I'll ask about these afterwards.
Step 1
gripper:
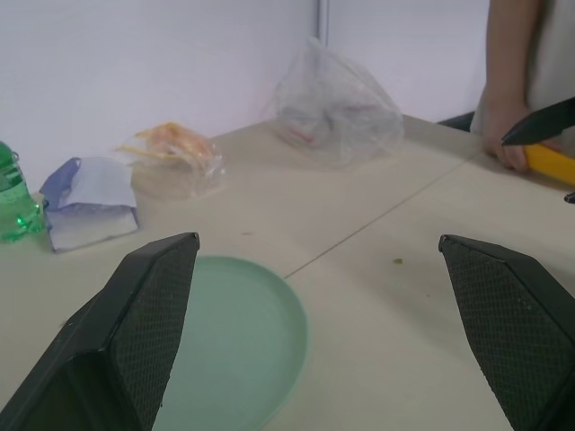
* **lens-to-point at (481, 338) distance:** 8.4 centimetres.
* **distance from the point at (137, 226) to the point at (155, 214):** 3.6 centimetres.
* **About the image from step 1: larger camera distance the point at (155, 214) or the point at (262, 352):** The point at (155, 214).
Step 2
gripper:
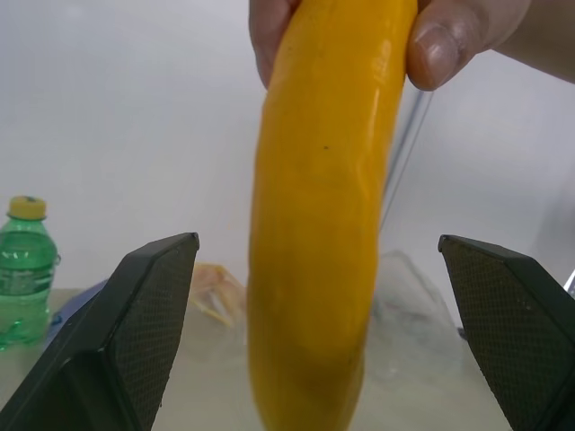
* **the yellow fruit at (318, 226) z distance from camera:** 8.6 centimetres.
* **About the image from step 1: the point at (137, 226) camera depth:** 45.3 centimetres.
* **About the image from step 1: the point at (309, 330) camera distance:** 30.7 centimetres.
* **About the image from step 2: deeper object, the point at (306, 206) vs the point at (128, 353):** The point at (306, 206).
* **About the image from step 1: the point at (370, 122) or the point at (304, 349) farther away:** The point at (370, 122).
